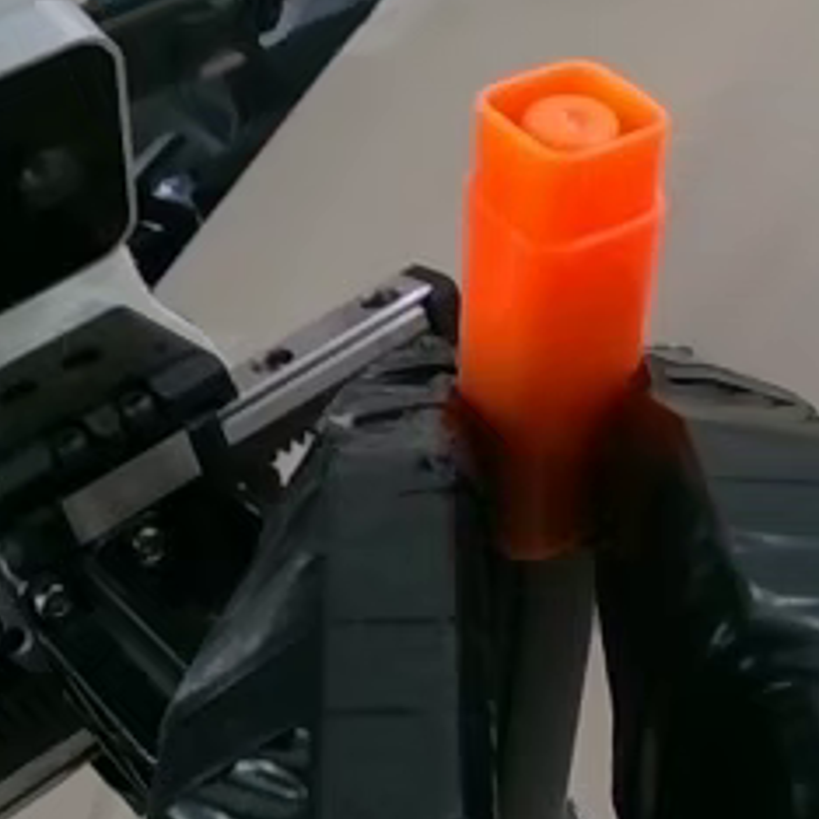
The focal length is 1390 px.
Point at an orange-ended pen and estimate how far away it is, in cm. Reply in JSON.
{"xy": [565, 190], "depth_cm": 8.0}
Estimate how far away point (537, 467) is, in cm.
8.8
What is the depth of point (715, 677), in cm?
6.5
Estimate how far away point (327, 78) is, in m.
0.721
